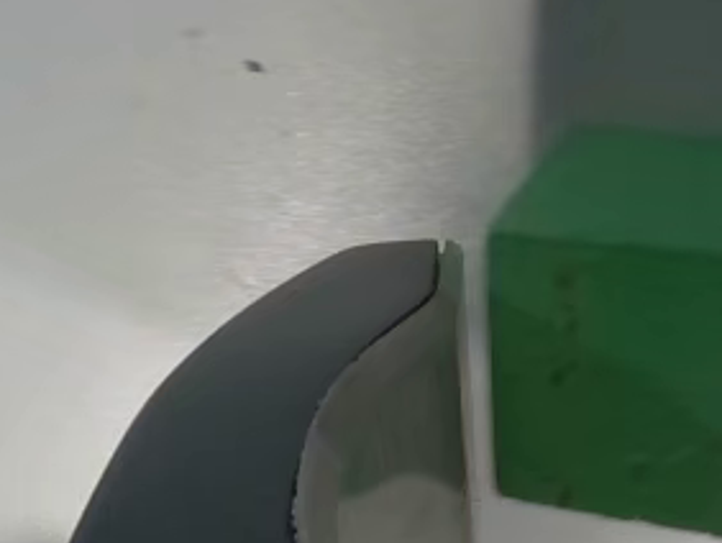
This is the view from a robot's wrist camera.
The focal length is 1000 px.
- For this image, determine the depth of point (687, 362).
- 10.2 centimetres
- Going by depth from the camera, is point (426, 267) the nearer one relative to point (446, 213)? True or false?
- true
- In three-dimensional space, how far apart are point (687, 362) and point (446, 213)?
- 6.5 centimetres
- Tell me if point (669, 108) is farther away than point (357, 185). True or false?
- false
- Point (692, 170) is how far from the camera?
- 12.4 centimetres
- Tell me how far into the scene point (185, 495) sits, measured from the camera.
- 8.1 centimetres
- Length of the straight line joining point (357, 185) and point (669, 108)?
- 5.2 centimetres
